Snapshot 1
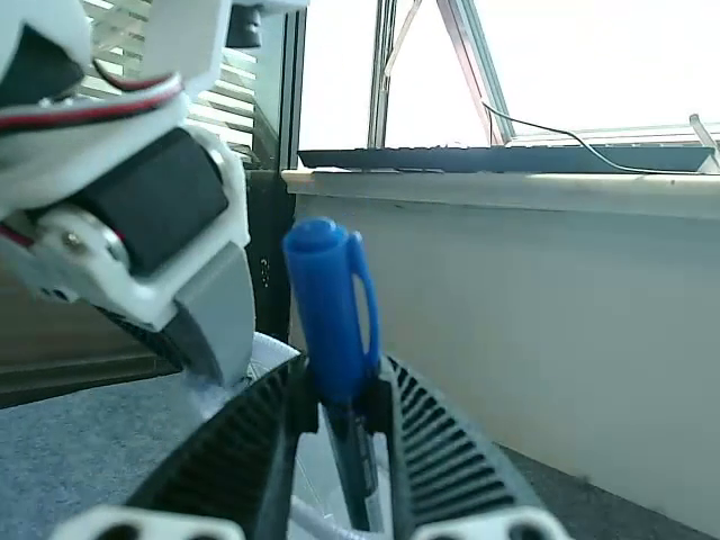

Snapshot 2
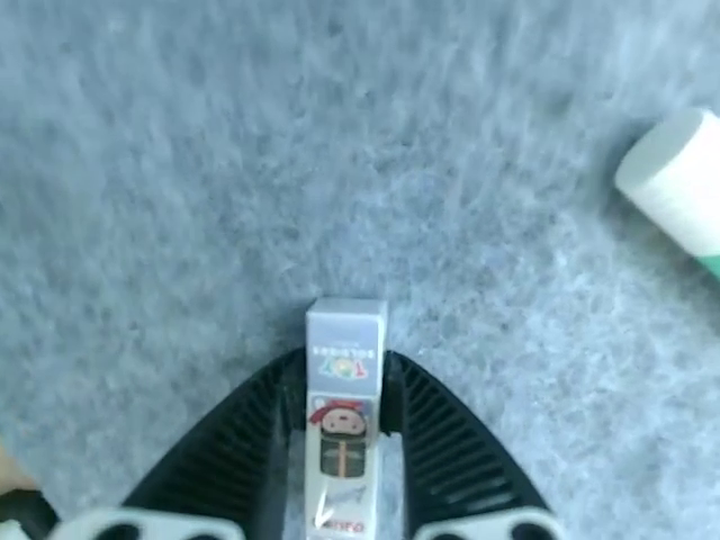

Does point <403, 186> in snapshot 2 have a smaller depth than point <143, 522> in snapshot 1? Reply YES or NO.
NO
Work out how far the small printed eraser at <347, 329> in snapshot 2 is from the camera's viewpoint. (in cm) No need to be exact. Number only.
10
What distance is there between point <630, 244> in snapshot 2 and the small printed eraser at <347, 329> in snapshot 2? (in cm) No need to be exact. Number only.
7
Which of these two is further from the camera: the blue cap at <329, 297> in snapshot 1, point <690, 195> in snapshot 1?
point <690, 195> in snapshot 1
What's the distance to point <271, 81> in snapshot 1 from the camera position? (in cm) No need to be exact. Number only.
74
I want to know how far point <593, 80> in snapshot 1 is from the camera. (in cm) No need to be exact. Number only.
88
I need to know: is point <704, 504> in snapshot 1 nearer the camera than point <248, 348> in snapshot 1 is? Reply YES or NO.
NO
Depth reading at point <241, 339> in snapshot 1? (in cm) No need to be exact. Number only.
15
